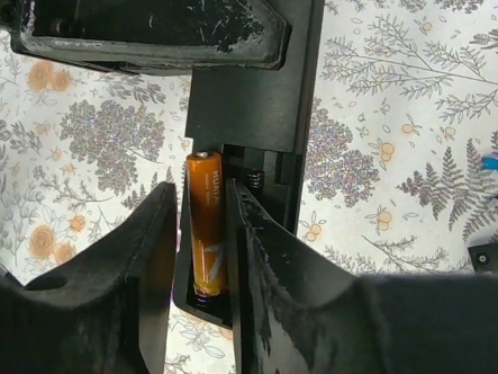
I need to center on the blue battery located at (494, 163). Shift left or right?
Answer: Right
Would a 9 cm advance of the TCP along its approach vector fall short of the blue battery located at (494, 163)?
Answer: Yes
